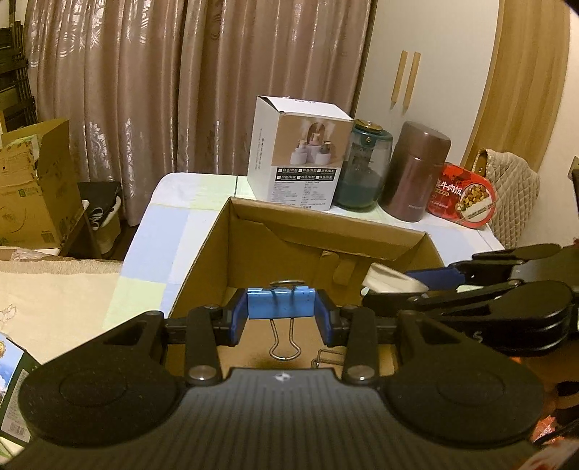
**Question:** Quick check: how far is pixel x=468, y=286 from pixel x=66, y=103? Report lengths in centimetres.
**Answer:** 168.0 centimetres.

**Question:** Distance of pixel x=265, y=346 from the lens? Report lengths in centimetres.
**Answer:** 26.9 centimetres.

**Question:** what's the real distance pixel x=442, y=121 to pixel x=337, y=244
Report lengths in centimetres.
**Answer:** 70.2 centimetres.

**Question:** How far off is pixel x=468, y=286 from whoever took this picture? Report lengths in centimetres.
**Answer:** 17.3 centimetres.

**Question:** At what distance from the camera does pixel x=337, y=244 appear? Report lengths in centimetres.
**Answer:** 26.9 centimetres.

